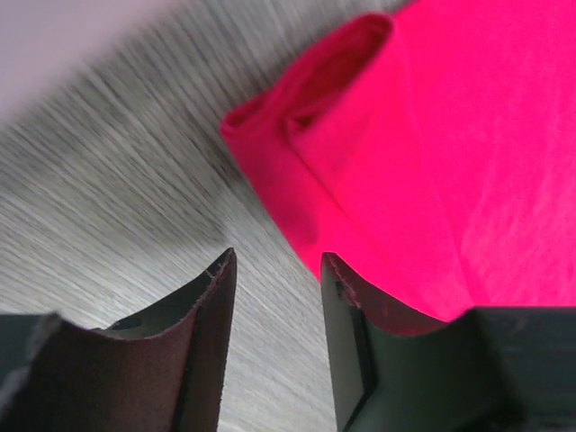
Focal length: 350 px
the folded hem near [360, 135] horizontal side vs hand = right
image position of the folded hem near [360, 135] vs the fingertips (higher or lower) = higher
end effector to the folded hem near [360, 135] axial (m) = 0.044
